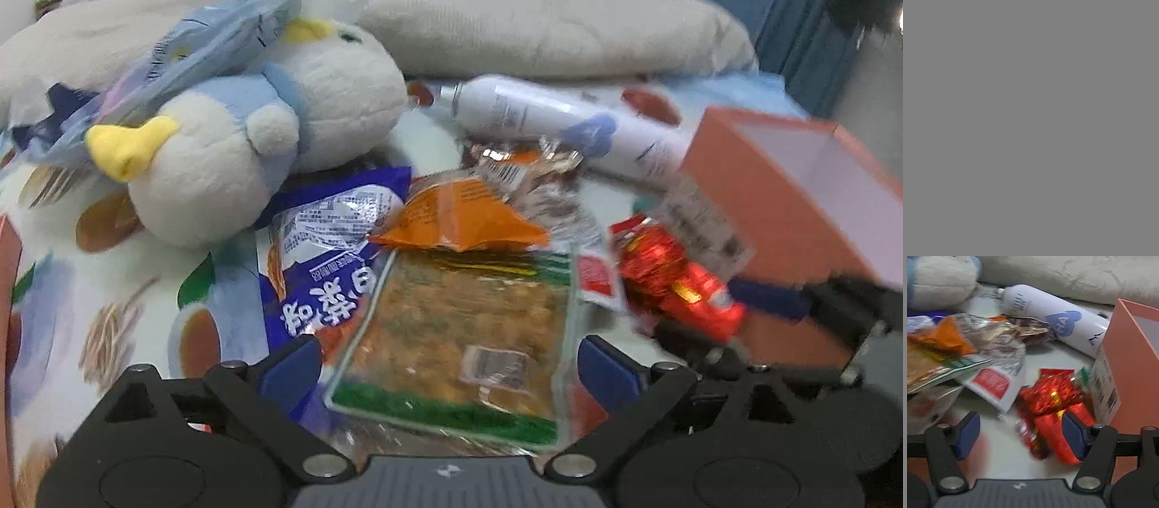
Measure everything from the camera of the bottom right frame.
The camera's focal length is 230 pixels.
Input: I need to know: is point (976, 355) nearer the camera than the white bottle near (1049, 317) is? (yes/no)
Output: yes
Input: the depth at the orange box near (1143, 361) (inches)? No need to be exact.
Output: approximately 6 inches
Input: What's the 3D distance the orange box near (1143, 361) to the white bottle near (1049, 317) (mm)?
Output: approximately 189 millimeters
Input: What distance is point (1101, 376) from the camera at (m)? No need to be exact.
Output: approximately 0.25 meters
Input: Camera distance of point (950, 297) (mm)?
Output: approximately 316 millimeters
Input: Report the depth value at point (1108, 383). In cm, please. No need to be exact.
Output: approximately 22 centimeters
